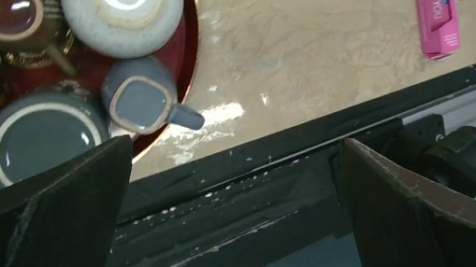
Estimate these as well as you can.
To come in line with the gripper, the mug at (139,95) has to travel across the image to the right.
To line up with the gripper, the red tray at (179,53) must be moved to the right in this image.
